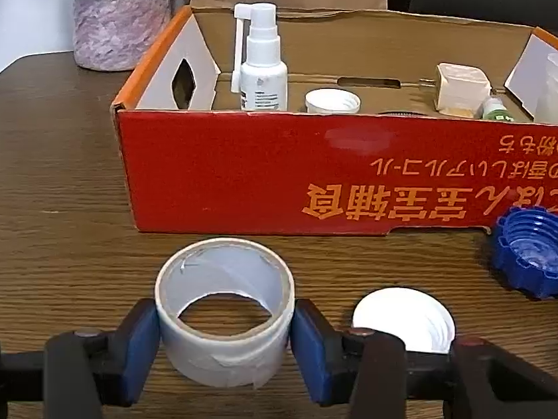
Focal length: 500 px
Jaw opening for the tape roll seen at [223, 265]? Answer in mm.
39
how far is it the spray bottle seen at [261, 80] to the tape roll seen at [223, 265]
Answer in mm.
153
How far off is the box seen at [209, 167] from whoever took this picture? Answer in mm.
232
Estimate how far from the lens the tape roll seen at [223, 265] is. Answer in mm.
167
